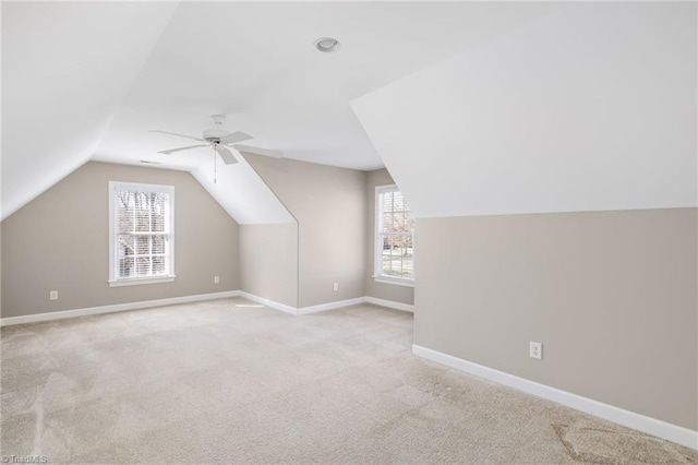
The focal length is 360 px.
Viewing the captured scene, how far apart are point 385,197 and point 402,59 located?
12.7 ft

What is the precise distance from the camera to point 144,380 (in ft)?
10.2

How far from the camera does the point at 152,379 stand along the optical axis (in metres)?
3.12

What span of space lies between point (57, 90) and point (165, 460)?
2.06 meters

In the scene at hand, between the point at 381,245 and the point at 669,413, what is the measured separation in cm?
423

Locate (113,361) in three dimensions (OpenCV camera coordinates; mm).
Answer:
(-2264, 1245, 3516)

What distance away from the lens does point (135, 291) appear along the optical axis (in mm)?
5824

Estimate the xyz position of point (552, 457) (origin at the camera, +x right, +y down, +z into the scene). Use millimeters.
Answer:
(1144, 1267, 2053)

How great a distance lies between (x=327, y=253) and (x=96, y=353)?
316 cm

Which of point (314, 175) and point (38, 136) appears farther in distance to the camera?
point (314, 175)

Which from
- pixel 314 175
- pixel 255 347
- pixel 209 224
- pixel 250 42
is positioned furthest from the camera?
pixel 209 224

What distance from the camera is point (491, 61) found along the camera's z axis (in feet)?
6.91

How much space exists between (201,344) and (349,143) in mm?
2851

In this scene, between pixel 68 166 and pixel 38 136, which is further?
pixel 68 166

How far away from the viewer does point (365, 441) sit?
2.22m

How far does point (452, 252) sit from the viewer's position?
3404 mm

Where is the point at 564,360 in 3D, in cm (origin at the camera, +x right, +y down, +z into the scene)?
(158, 94, 268)

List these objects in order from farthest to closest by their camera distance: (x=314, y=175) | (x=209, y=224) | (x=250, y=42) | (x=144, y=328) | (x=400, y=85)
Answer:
(x=209, y=224)
(x=314, y=175)
(x=144, y=328)
(x=400, y=85)
(x=250, y=42)

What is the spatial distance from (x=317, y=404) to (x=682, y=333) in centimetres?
239

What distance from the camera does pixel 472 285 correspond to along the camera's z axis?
325 centimetres

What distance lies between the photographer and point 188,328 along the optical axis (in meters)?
4.72

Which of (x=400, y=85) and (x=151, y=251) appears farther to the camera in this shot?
(x=151, y=251)

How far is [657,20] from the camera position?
159 centimetres
